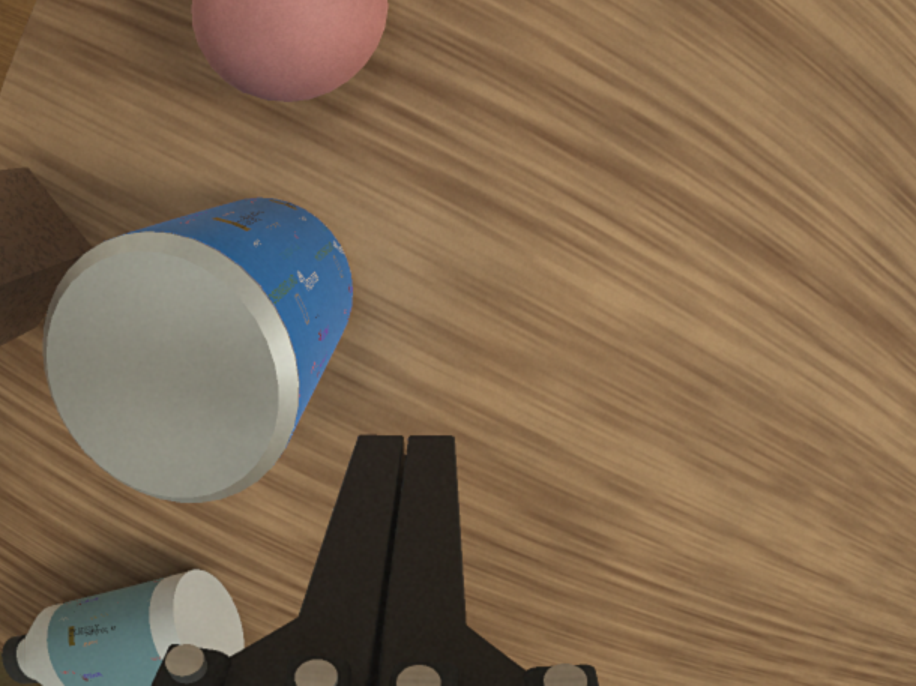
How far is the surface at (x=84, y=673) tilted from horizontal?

11 degrees

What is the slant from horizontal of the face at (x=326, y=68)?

63 degrees

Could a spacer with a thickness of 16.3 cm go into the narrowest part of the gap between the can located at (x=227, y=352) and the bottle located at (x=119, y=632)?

no

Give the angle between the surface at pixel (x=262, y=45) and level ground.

36 degrees

